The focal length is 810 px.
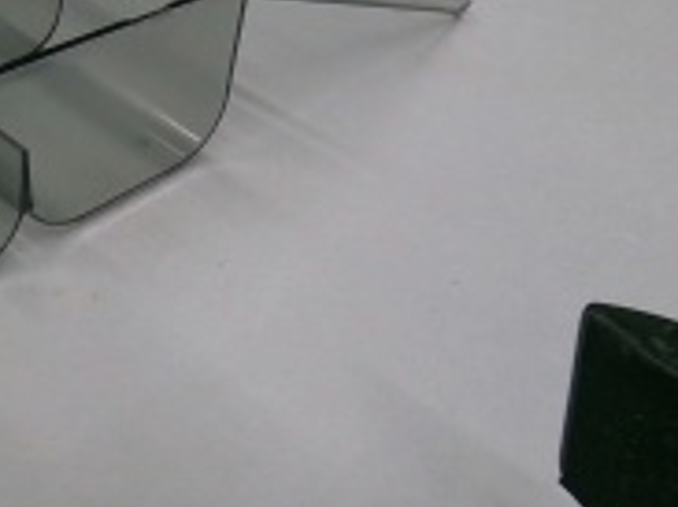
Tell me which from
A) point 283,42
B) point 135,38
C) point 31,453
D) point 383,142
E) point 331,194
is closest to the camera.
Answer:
point 31,453

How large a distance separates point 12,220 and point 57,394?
3.8 centimetres

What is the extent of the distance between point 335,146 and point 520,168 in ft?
0.16

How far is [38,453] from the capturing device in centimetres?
12.8

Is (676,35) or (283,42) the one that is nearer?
(283,42)

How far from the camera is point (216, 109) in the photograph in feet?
0.63

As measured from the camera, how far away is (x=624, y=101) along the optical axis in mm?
266

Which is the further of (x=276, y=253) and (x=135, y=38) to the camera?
(x=276, y=253)

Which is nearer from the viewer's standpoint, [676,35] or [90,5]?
[90,5]

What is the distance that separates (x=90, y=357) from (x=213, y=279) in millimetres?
33

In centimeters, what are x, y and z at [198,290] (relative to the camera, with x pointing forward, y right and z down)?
(16.5, -3.0, 0.8)

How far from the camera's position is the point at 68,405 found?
0.14m

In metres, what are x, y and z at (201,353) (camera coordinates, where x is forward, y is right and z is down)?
(0.153, -0.027, 0.019)

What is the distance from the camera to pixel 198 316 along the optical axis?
16.0 cm

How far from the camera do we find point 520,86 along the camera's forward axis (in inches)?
10.23

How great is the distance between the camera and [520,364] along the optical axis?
17.2 cm

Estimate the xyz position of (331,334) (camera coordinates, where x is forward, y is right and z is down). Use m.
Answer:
(0.165, -0.002, 0.017)

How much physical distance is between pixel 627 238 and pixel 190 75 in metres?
0.11

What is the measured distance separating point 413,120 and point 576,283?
0.07 m

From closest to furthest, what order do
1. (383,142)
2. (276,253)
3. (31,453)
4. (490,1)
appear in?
(31,453) → (276,253) → (383,142) → (490,1)

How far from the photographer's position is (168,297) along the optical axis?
161mm

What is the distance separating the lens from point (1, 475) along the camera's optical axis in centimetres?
12.4

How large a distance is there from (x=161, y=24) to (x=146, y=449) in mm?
81
